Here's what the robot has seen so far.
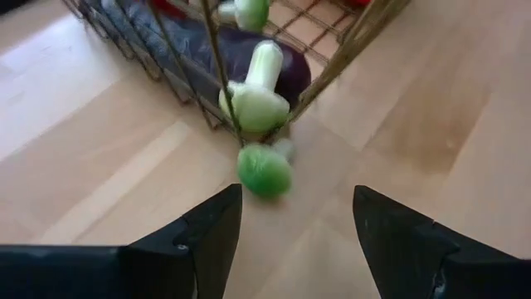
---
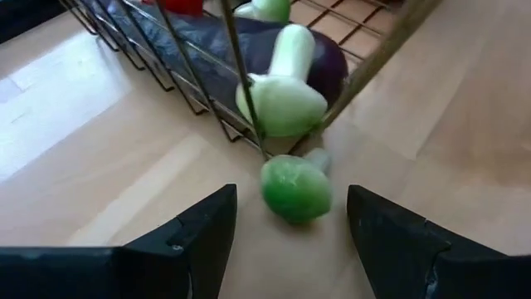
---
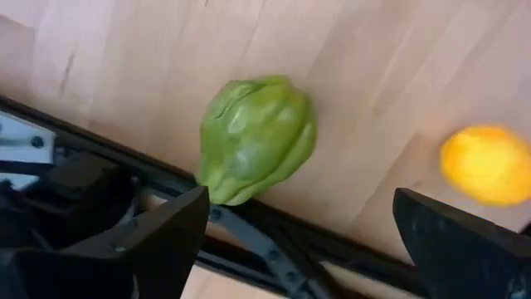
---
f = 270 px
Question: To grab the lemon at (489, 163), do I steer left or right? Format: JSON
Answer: {"answer": "right"}

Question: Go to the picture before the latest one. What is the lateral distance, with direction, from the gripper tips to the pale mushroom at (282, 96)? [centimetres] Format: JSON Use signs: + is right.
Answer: {"right_cm": -0.6}

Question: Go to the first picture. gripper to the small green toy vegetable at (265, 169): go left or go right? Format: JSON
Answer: {"answer": "left"}

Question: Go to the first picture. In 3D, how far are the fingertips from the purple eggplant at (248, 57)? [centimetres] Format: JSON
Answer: {"answer_cm": 6.6}

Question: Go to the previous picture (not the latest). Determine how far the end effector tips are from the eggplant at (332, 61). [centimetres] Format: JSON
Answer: {"answer_cm": 5.5}

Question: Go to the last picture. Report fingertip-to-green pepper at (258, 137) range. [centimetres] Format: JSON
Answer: {"answer_cm": 5.8}

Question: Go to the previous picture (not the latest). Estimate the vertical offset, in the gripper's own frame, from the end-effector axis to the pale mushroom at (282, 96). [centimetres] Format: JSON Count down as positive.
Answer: {"down_cm": -4.3}

